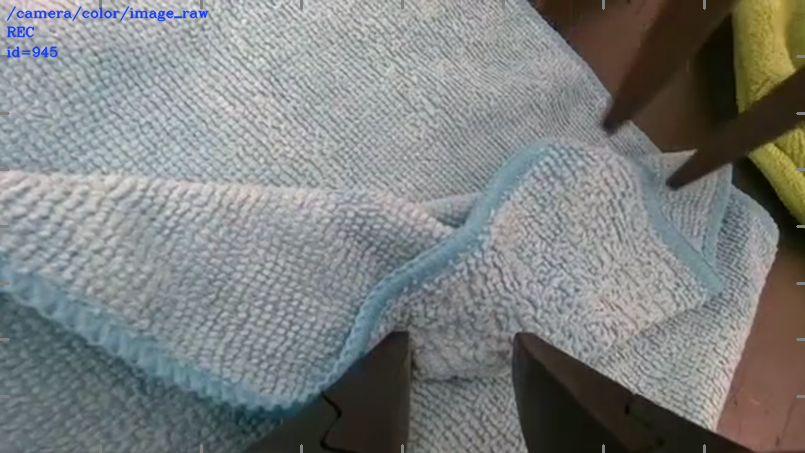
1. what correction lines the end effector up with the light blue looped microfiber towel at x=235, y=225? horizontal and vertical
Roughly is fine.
Left: 5 centimeters and up: 3 centimeters.
